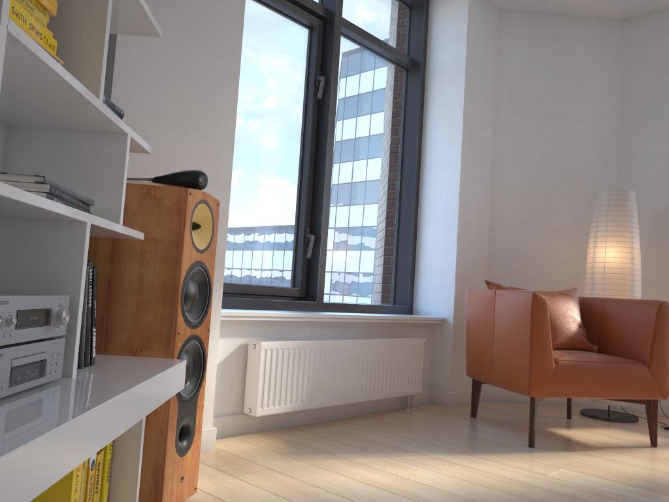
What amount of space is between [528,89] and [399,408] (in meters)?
2.60

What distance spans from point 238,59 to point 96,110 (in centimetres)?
148

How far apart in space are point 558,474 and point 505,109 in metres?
2.85

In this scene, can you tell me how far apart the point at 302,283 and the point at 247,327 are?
2.33 ft

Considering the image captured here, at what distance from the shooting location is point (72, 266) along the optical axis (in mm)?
1240

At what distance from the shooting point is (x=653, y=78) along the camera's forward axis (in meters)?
4.35

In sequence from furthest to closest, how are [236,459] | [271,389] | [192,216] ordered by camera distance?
1. [271,389]
2. [236,459]
3. [192,216]

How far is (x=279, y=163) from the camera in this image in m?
3.46

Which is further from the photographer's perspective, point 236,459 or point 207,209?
point 236,459

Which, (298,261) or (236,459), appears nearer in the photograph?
(236,459)

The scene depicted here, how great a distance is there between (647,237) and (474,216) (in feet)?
4.25

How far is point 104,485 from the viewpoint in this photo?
1359 mm

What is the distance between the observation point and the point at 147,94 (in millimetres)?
2321

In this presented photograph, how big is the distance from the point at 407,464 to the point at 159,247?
1466 millimetres

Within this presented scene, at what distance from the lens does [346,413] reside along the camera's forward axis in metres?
3.39

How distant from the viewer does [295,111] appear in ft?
11.7

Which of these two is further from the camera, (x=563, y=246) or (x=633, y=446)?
(x=563, y=246)

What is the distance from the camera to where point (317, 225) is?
356cm

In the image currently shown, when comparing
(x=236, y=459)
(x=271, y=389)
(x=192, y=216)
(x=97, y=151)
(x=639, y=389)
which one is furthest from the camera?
(x=639, y=389)

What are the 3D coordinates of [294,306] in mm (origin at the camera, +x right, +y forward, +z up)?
(-230, 3370, -321)

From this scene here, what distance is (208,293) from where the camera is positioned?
1.95 m

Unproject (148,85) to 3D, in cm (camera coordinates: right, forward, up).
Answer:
(-75, 232, 66)

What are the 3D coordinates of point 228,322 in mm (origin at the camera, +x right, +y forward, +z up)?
(-508, 2790, -345)
